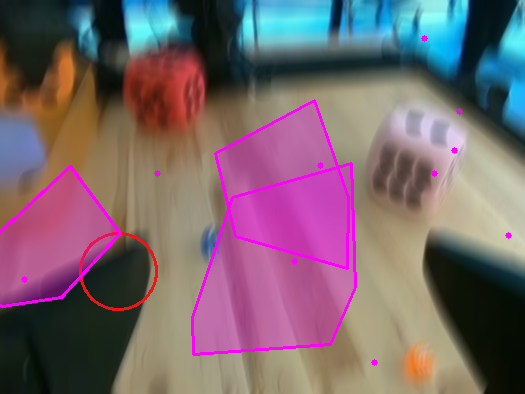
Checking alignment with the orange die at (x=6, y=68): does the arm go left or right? Left.
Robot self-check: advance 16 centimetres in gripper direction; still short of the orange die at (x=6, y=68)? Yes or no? Yes.
